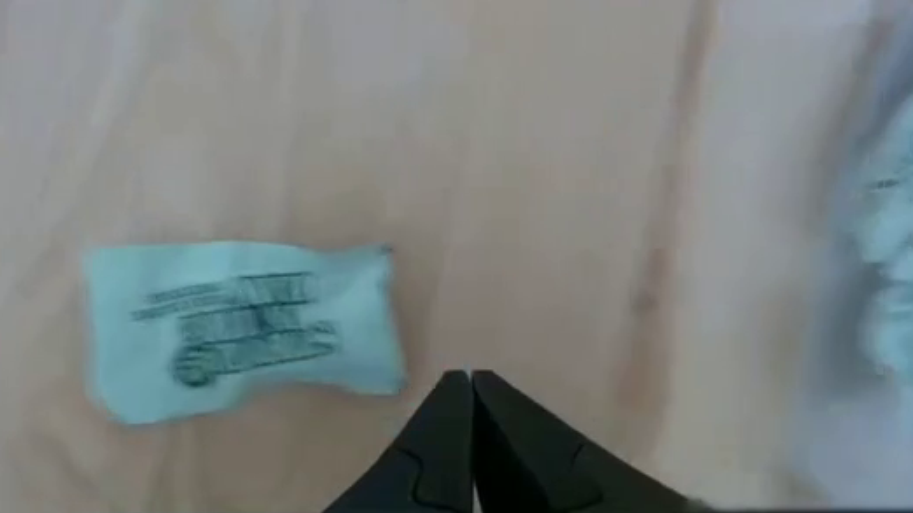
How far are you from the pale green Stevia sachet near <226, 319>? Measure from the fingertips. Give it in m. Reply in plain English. Roughly 0.051m.
